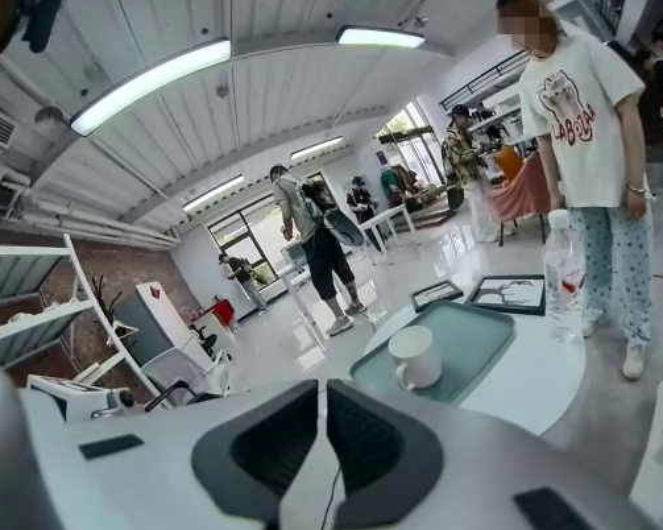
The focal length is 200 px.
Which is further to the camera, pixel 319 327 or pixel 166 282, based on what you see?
pixel 166 282

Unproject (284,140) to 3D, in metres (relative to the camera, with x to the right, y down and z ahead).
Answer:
(-0.797, -2.185, 3.150)

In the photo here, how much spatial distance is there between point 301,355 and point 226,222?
11.770 feet

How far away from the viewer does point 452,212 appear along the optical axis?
3.823 m

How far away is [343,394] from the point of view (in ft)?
0.265

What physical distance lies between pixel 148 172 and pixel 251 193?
237.9 cm

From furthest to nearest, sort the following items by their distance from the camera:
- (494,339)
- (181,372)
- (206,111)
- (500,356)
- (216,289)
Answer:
(216,289), (206,111), (181,372), (494,339), (500,356)

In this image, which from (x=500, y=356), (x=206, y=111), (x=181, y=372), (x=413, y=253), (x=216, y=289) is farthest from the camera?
(x=216, y=289)

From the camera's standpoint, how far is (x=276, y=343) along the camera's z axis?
2.473 m

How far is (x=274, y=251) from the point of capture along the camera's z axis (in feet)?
14.257

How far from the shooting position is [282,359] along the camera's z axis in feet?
6.702

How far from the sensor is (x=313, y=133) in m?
3.317

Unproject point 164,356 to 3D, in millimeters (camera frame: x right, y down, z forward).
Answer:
(-1181, 629, 1048)

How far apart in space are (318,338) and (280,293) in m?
2.437

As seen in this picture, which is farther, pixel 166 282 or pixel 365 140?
pixel 365 140

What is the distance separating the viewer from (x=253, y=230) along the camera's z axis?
13.910 feet

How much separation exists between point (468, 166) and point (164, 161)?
12.236 feet

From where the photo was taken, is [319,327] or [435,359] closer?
[435,359]

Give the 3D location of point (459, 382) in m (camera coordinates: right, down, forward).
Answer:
(0.231, 0.204, 0.287)

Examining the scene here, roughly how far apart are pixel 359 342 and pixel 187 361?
141.8cm

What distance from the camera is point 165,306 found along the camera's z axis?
184.7 centimetres

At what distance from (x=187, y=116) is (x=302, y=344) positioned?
2.920m

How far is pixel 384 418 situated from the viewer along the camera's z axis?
61 mm
